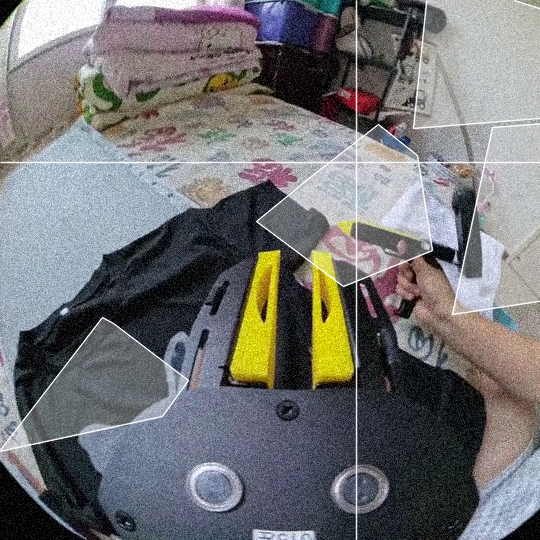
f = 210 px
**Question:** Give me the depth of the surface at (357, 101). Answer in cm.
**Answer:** 132 cm, roughly.

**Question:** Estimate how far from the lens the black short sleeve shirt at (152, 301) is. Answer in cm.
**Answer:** The depth is 30 cm.

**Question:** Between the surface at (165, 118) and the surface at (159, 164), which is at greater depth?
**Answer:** the surface at (165, 118)

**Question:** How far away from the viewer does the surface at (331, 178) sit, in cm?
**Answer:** Depth: 59 cm.

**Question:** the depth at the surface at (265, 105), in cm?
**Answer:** 95 cm or so.

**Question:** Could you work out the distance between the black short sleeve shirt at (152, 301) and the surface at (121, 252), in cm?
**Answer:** roughly 12 cm

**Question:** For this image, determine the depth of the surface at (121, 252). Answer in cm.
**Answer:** The depth is 32 cm.

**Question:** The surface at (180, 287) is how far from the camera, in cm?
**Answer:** It's about 32 cm away.

